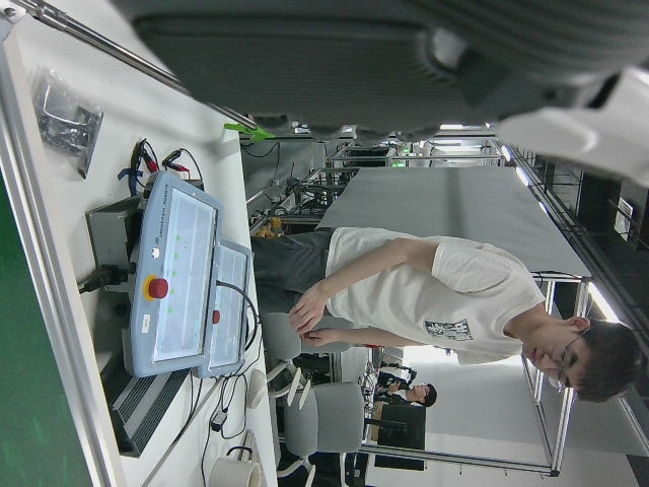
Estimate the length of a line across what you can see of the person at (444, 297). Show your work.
Physical size ≈ 32.5 cm
Endpoints: (435, 346), (457, 238)
Size in the image = √((457 - 435)² + (346 - 238)²) = 110 px
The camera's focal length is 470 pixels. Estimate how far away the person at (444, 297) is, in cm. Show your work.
Depth = focal length × physical size / size in the image = 470 × 32.5 / 110 = 138.9 cm
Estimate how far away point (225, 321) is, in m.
0.975
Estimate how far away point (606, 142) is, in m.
0.091
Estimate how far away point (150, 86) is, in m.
0.822
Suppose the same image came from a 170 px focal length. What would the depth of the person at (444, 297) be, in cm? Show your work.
Depth = focal length × physical size / size in the image = 170 × 32.5 / 110 = 50.2 cm
